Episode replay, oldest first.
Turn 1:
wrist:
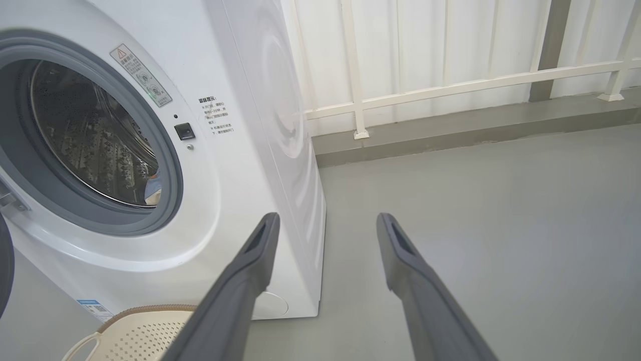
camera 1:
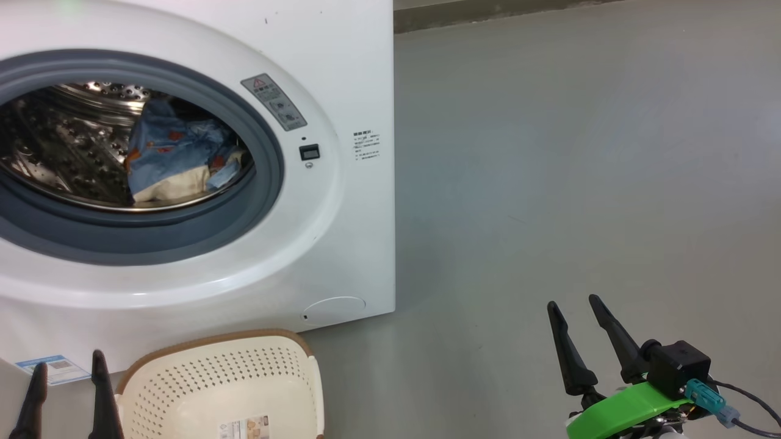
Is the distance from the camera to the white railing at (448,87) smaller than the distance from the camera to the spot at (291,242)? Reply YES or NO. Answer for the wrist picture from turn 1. NO
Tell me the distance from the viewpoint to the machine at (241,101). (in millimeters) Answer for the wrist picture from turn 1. 293
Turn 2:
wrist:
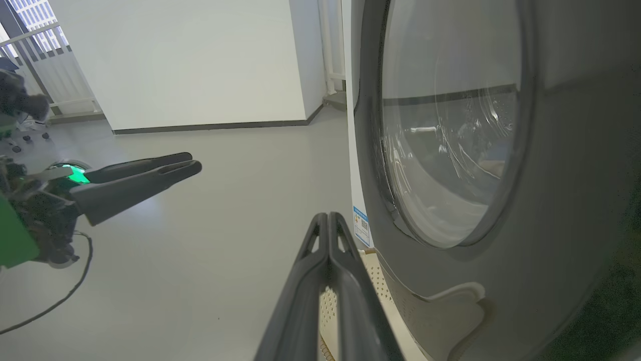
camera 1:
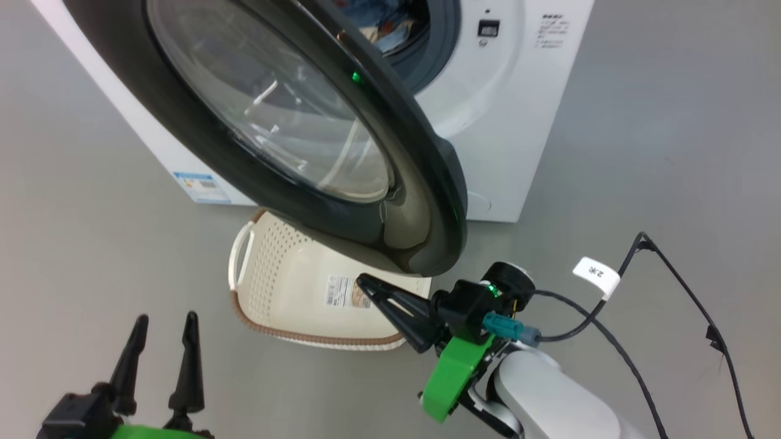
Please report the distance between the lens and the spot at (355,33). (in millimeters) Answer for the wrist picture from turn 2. 397
